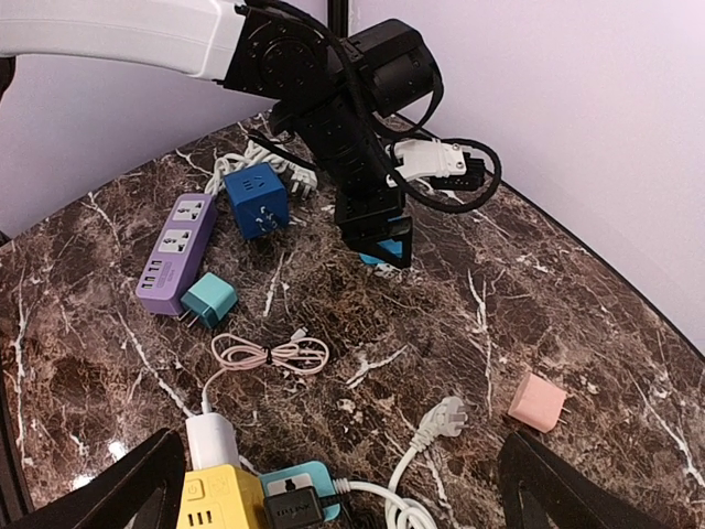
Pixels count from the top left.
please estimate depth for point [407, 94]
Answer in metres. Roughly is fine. 0.26
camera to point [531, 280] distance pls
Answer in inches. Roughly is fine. 16
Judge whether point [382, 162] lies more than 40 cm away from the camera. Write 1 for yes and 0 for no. 0
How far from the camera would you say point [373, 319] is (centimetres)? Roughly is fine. 38
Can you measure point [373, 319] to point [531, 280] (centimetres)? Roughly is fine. 20
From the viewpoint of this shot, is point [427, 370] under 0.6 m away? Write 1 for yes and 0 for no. 1
